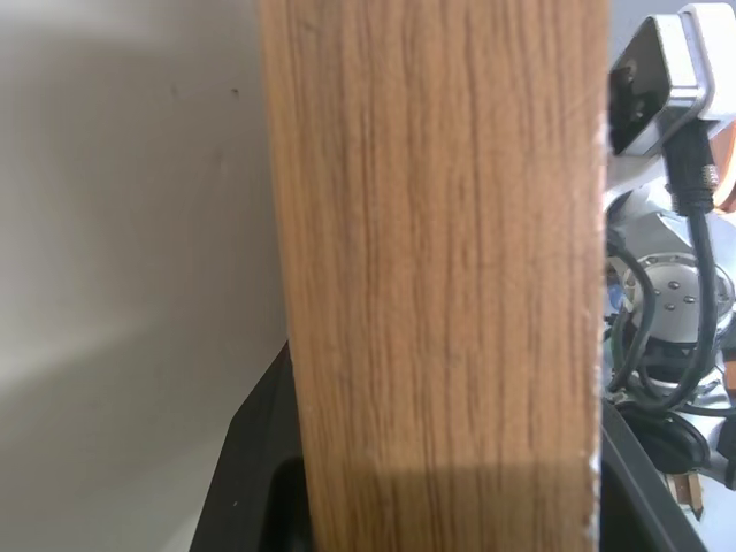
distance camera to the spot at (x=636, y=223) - 25.9 cm.
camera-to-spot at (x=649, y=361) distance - 28.1 cm.
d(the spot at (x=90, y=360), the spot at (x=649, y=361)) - 29.9 cm.
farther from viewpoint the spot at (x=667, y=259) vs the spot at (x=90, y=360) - The spot at (x=667, y=259).
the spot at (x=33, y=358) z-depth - 12.7 cm.
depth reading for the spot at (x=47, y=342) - 13.0 cm.
